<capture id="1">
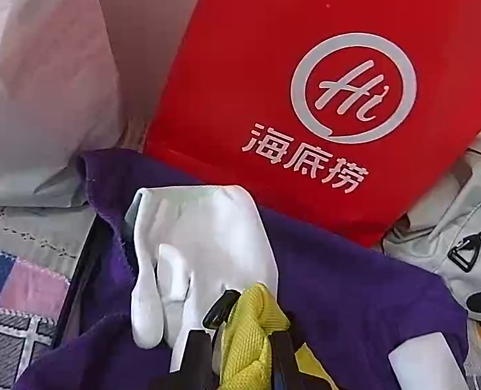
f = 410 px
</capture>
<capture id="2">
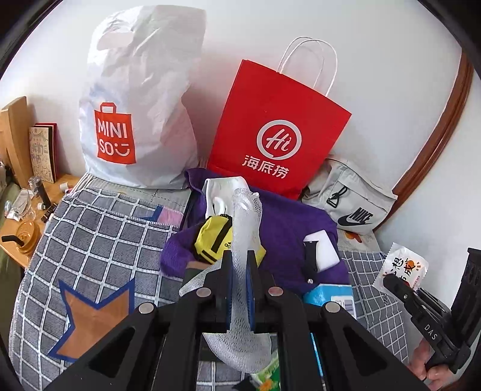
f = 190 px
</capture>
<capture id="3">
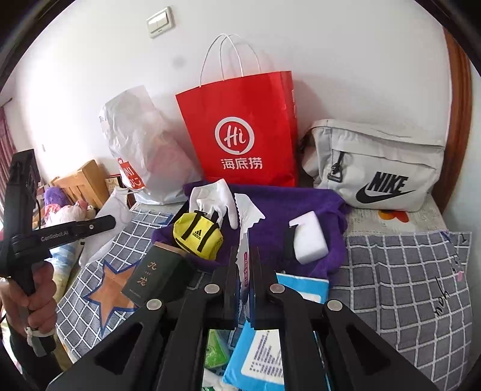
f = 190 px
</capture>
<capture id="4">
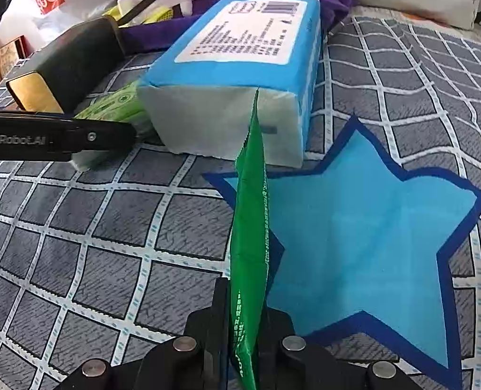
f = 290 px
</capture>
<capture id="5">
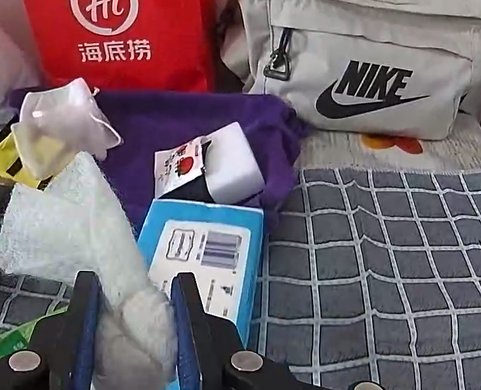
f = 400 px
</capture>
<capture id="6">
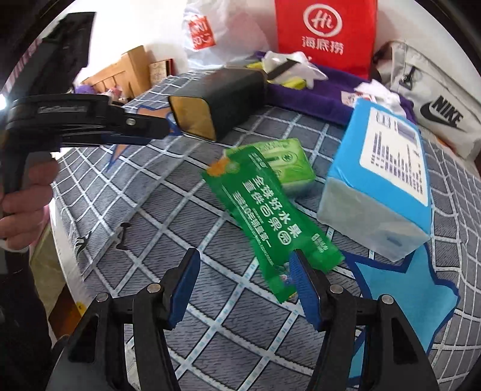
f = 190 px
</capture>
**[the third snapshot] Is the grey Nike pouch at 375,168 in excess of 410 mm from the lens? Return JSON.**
{"estimate": false}

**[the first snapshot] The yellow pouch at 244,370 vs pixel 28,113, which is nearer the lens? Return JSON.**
{"estimate": "yellow pouch at 244,370"}

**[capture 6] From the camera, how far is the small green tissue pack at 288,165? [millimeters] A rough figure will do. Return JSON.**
{"estimate_mm": 153}

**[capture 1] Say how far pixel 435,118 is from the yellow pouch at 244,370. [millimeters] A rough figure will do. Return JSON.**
{"estimate_mm": 243}

